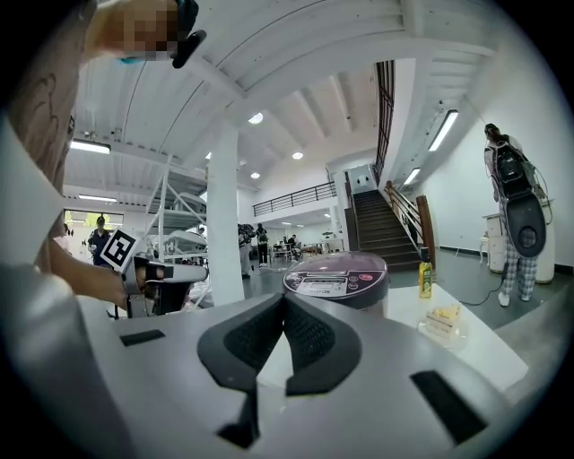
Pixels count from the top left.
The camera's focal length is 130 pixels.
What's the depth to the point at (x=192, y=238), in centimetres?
122.5 centimetres

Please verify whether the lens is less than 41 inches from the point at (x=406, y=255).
No

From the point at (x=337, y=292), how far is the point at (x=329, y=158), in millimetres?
7822 millimetres

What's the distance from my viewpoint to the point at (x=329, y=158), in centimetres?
663.8 centimetres

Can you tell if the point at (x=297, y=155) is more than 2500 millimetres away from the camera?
Yes

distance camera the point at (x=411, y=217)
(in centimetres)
256.7 centimetres

